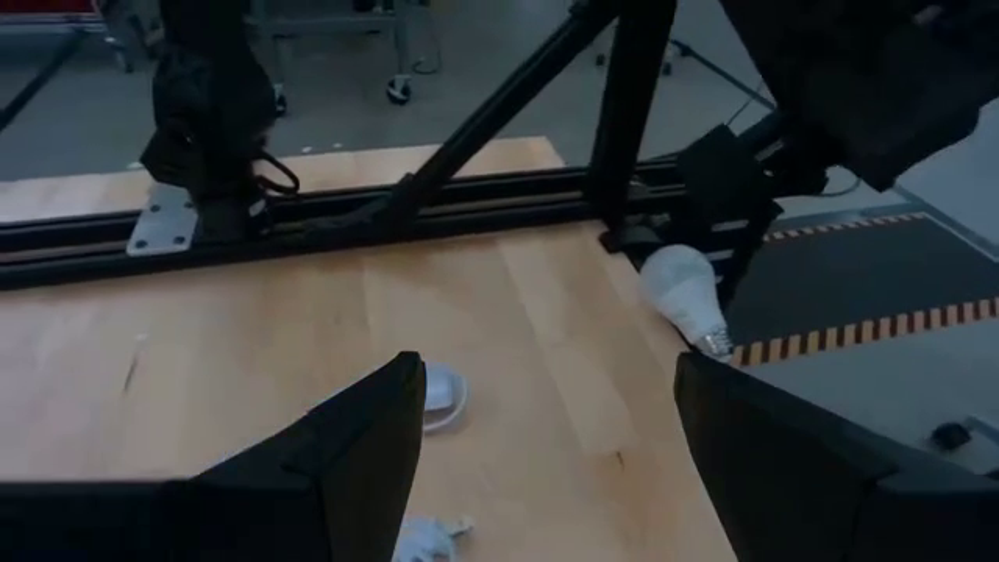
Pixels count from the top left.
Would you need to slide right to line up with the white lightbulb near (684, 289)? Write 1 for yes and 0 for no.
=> 1
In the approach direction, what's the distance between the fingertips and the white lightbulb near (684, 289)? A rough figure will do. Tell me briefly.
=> 29 cm more.
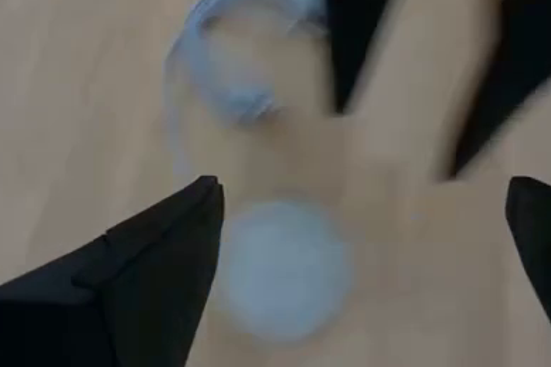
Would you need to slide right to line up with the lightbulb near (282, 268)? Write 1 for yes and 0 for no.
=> 0
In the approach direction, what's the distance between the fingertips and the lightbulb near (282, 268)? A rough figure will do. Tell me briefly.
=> 18 cm more.
